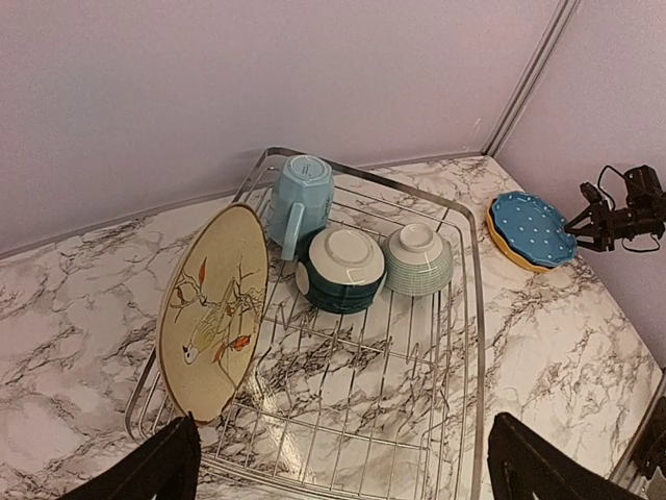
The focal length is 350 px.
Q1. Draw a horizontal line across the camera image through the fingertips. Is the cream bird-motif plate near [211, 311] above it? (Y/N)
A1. Y.

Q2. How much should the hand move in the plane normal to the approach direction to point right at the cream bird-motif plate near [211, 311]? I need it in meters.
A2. The gripper should go 0.115 meters left and 0.081 meters down.

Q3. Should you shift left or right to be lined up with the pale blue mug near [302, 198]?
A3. left

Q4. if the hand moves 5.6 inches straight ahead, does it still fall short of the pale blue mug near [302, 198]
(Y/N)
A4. Y.

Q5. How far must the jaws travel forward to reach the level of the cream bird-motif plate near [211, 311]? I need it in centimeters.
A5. Around 18.6 centimeters to go.

